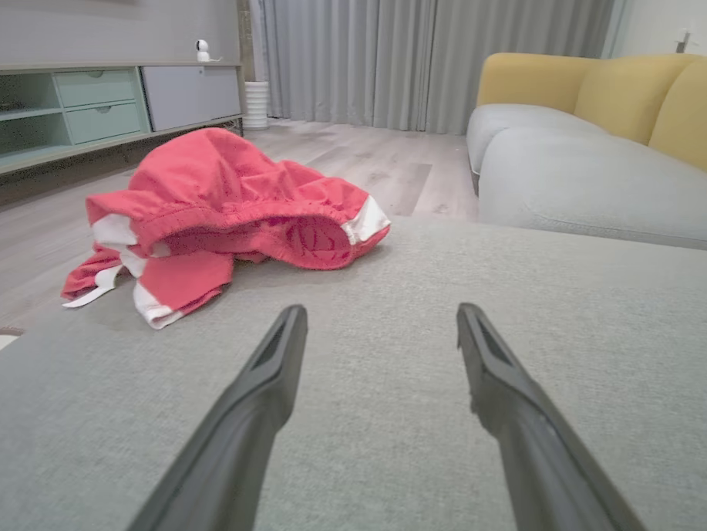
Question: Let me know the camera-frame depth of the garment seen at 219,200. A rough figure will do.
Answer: 13 in

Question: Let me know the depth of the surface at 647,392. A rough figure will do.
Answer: 8 in

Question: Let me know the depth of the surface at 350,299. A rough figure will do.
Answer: 12 in

